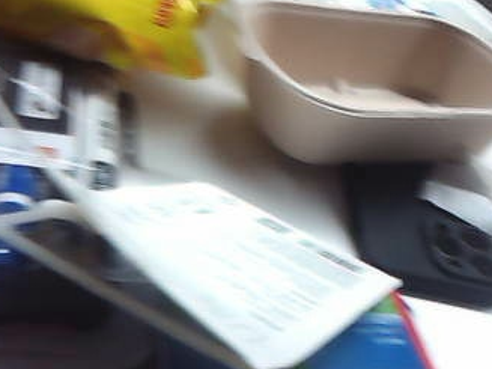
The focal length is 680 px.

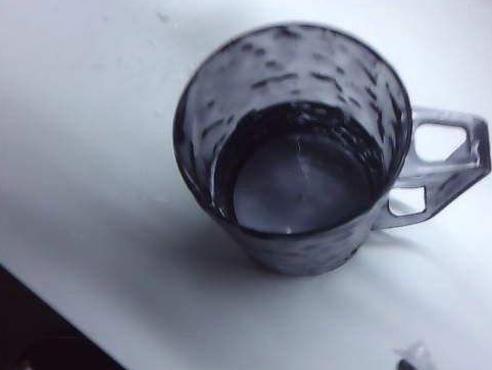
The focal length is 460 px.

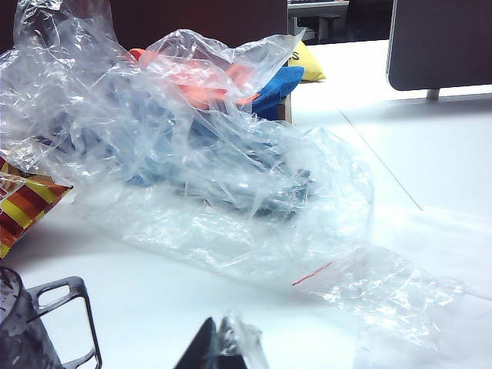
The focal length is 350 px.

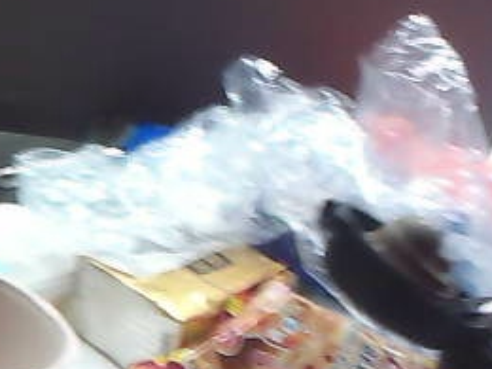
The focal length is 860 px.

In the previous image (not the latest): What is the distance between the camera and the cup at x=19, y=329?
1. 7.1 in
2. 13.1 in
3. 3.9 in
1
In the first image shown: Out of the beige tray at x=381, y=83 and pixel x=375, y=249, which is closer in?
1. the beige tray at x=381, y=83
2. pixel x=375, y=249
2
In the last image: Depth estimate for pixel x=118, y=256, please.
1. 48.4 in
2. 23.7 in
2
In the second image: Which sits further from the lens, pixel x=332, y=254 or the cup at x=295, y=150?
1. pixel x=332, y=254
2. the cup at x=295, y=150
2
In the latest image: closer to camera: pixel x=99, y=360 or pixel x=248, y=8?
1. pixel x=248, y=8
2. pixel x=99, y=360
2
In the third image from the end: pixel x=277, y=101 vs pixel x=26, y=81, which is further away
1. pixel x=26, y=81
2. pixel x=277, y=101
1
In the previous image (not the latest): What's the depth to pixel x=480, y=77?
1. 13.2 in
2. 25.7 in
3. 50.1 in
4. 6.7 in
2
